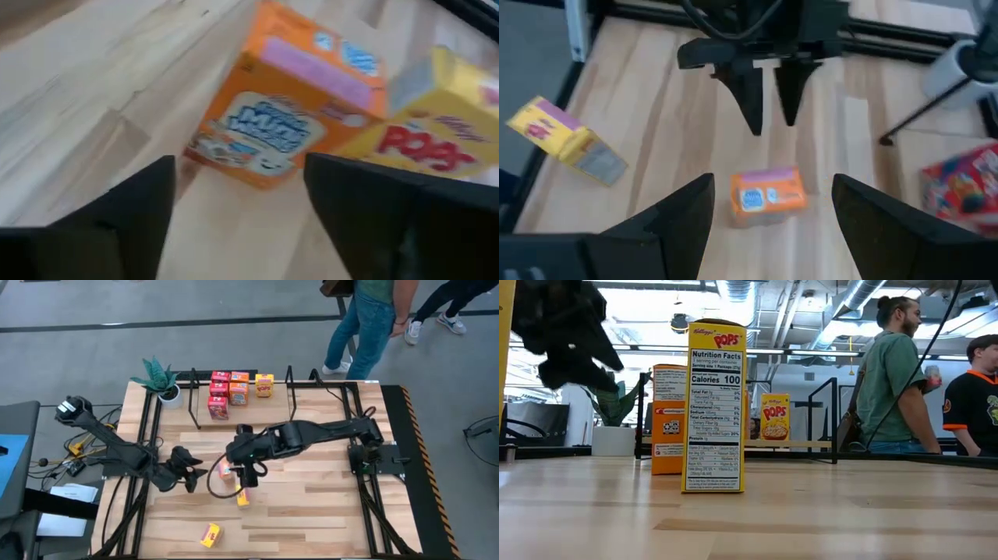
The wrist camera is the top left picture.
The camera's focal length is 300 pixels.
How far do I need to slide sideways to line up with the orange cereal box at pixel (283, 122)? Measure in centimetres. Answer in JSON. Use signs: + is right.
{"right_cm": 3.1}

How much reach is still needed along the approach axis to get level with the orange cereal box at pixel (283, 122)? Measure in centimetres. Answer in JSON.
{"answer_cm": 6.4}

